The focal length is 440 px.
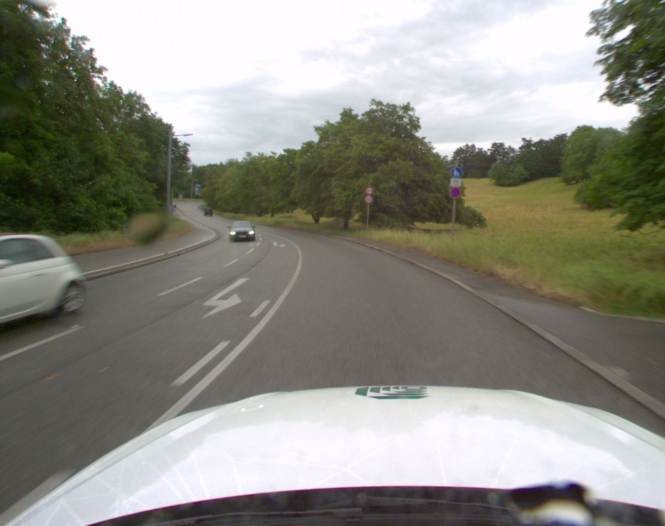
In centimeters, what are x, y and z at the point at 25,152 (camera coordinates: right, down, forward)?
(-1638, -602, 2548)

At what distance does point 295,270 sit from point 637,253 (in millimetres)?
13446

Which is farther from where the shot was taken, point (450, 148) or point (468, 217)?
point (468, 217)

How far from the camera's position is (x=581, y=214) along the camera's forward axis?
4795 centimetres

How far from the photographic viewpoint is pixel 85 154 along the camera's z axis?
31.5 m

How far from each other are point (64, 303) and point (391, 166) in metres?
28.6

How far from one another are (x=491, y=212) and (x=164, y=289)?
63.1m

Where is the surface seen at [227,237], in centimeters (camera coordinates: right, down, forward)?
(-846, -218, 3786)

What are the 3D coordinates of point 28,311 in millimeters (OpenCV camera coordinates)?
(-4659, 702, 7571)

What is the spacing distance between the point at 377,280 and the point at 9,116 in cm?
2347

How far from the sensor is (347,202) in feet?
119

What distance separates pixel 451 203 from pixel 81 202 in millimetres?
26052

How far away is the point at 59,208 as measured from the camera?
25717 millimetres

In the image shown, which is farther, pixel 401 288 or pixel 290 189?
pixel 290 189

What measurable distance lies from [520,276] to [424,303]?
134 inches

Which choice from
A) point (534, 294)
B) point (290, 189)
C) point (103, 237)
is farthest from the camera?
point (290, 189)

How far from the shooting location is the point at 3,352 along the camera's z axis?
20.5 feet

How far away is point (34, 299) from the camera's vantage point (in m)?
7.58

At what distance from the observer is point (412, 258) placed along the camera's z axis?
1548cm

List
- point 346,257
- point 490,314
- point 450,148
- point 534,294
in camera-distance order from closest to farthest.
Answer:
point 490,314, point 534,294, point 450,148, point 346,257

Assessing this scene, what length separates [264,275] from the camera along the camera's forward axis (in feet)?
42.8

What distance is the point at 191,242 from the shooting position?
30287 millimetres
